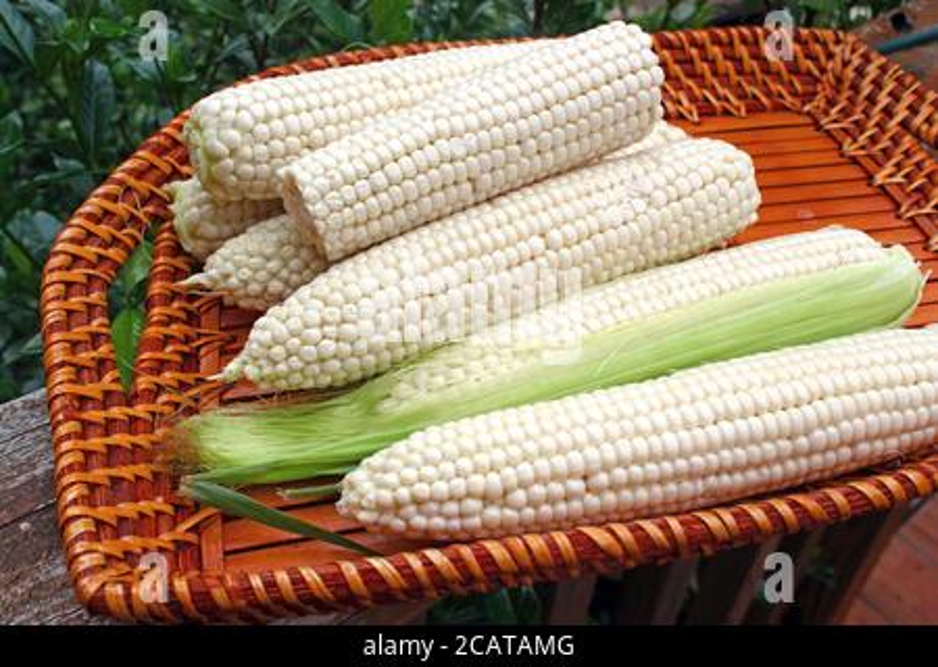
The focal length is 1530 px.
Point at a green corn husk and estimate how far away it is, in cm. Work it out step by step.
Pixel: (538, 380)
Endpoints: (201, 461), (920, 280)
Size in pixels = √((920 - 201)² + (461 - 280)²) = 741 px
True size ≈ 22.0 cm
Depth = focal length × true size / size in pixels = 1530 × 22.0 / 741 = 45.4 cm
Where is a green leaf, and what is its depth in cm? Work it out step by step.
Pixel: (265, 513)
Endpoints: (182, 484), (378, 555)
Size in pixels = √((378 - 182)² + (555 - 484)²) = 208 px
True size ≈ 5.8 cm
Depth = focal length × true size / size in pixels = 1530 × 5.8 / 208 = 42.7 cm
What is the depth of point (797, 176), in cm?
57.4
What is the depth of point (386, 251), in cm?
45.9
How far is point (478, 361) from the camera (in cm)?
45.4
